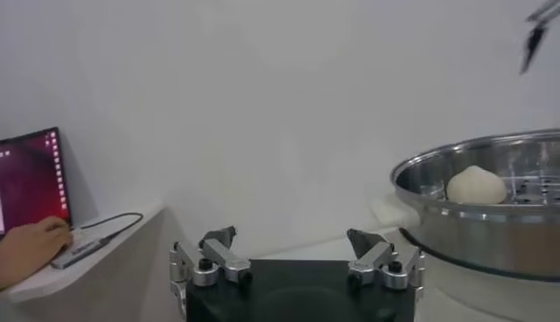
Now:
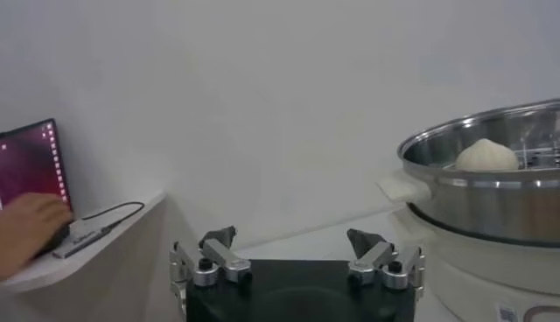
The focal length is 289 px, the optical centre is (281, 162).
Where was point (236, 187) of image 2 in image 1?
[234, 200]
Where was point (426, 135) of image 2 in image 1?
[418, 159]
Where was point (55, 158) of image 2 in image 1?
[57, 166]
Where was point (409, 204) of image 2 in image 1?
[400, 229]
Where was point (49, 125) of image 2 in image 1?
[52, 133]
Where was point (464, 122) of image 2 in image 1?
[454, 149]
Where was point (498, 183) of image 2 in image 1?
[484, 215]
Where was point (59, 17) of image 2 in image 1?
[68, 30]
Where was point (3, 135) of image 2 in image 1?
[5, 141]
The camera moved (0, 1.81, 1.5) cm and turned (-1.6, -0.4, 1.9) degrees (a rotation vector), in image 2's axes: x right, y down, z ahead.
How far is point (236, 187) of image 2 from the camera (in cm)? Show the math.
In image 1: (234, 200)
Lens distortion: small
With the camera's turn undone = (234, 200) rotated by (1.6, 0.4, -1.9) degrees = (237, 193)
Disparity in y = 193 − 187 = 6 px, too small to triangulate
Estimated depth ≈ 71.6 cm
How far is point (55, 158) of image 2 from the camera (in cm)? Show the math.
In image 1: (57, 166)
Lens distortion: small
With the camera's turn undone = (57, 166) rotated by (1.6, 0.4, -1.9) degrees = (60, 165)
Disparity in y = 165 − 158 = 7 px, too small to triangulate
Estimated depth ≈ 68.3 cm
